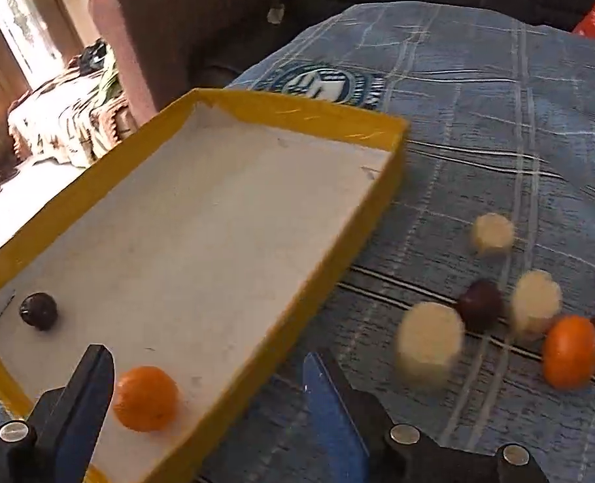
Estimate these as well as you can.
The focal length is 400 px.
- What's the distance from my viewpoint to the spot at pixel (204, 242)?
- 11.5 inches
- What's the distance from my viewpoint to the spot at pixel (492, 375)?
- 7.6 inches
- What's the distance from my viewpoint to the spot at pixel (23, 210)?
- 73.6 inches
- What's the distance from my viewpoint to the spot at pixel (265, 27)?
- 56.8 inches
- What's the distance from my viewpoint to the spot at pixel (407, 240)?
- 10.7 inches
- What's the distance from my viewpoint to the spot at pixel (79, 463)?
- 2.6 inches
